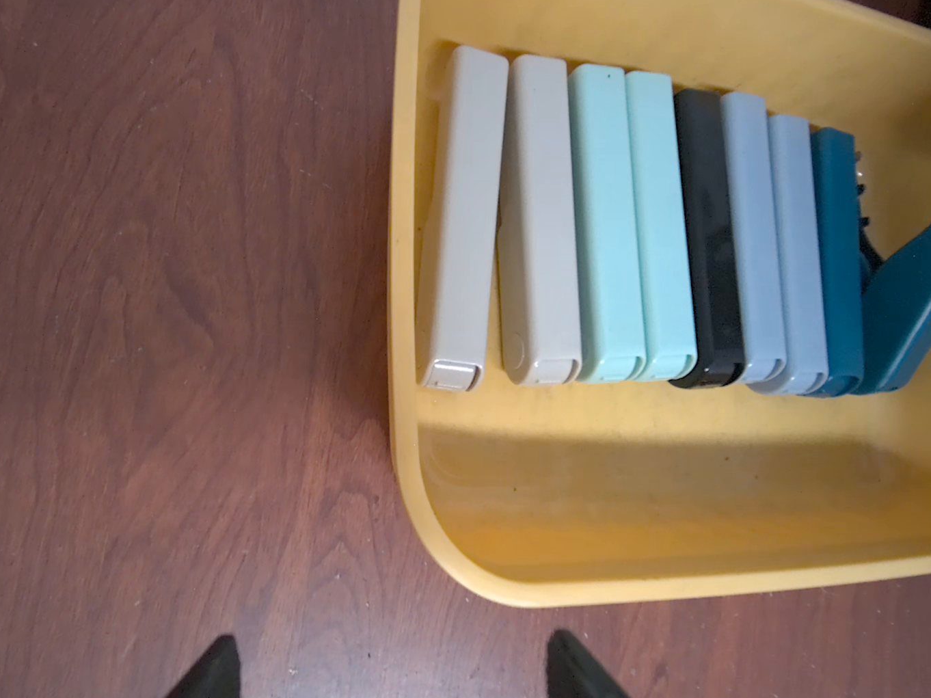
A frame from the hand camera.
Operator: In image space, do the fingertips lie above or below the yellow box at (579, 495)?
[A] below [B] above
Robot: A
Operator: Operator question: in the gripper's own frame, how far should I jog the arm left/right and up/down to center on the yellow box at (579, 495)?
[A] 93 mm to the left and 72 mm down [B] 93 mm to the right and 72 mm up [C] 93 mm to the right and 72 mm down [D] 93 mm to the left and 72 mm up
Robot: C
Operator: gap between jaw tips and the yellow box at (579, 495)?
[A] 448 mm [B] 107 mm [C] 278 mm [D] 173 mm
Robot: D
